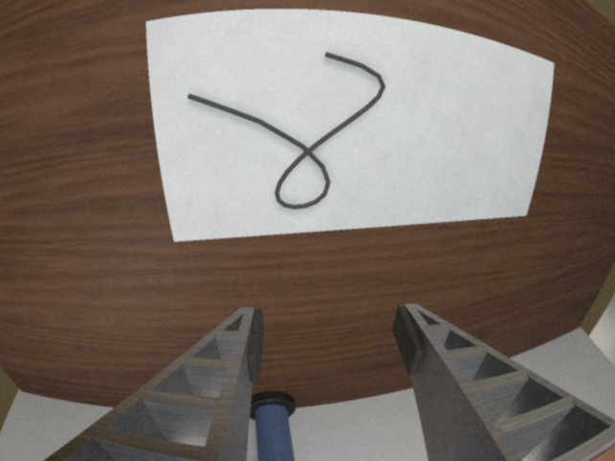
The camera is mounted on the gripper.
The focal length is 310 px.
[INFO] depth of the spot at column 210, row 47: 0.240 m
[INFO] estimated depth of the spot at column 264, row 48: 0.250 m
[INFO] distant one of the spot at column 397, row 353, the spot at column 156, row 266: The spot at column 397, row 353
[INFO] the spot at column 105, row 232 or the spot at column 68, row 334 in front: The spot at column 105, row 232
[INFO] the spot at column 12, row 356 distance from viewpoint: 0.371 m
[INFO] the spot at column 397, row 353 distance from the spot at column 68, row 334: 0.542 m
[INFO] line length the spot at column 264, row 48 to the spot at column 210, row 47: 0.049 m
